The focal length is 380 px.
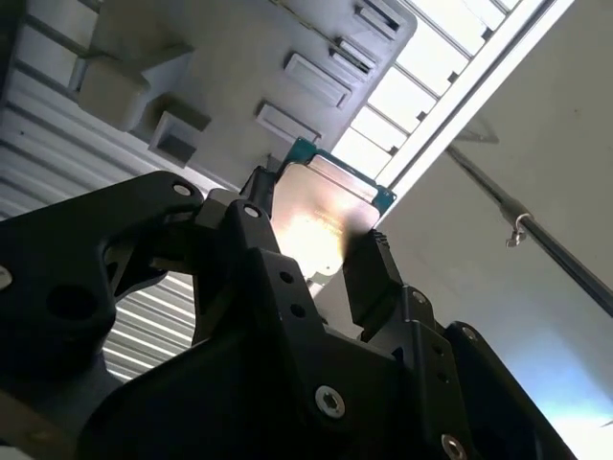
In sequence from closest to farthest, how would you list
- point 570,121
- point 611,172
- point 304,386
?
point 304,386 → point 570,121 → point 611,172

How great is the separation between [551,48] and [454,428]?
4.341ft

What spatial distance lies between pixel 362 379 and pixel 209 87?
0.30 meters

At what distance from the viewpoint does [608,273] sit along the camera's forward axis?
1.50 m

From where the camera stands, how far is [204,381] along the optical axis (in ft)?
0.21

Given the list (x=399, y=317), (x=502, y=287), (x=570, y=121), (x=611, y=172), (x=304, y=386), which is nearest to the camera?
(x=304, y=386)

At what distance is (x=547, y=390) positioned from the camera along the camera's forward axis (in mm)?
1910

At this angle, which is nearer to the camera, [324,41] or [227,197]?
[227,197]

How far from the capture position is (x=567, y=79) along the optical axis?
3.643 feet

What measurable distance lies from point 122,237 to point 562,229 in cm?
163.9

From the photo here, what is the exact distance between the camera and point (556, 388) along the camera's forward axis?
1907 millimetres

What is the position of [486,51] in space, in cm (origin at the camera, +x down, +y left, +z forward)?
(-15.1, -15.2, 31.7)

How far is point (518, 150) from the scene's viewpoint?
4.016ft

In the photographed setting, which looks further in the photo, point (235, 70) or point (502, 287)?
point (502, 287)

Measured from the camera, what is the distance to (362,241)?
151 mm

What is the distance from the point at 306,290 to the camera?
0.279 ft

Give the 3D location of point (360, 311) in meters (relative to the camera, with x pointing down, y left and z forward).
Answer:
(0.029, -0.019, 0.132)

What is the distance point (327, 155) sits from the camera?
13.5cm

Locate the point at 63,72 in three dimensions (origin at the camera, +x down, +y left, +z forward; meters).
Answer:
(-0.135, 0.207, 0.321)

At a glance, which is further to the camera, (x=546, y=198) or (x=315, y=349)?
(x=546, y=198)

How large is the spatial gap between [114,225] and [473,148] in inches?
51.36

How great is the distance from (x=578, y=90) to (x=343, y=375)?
140.9 cm

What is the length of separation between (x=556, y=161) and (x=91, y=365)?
1490 millimetres
